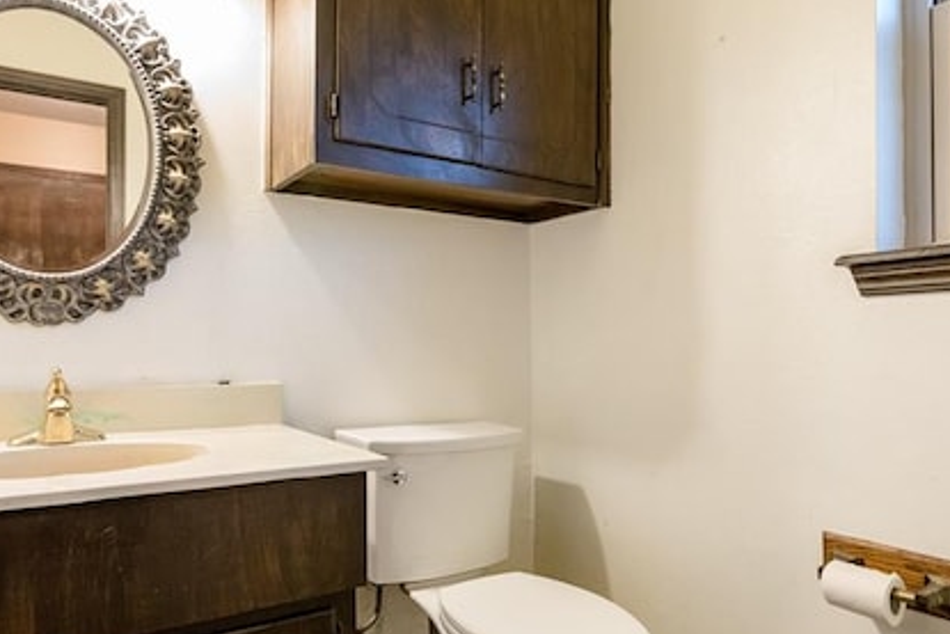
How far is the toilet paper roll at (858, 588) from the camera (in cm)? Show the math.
Endpoints: (819, 574), (907, 605)
True size ≈ 15.6 cm
Apparent size = √((907 − 819)² + (605 − 574)²) = 93 px
Focal length ≈ 680 px
Depth = focal length × true size ÷ apparent size = 680 × 15.6 ÷ 93 = 114.1 cm
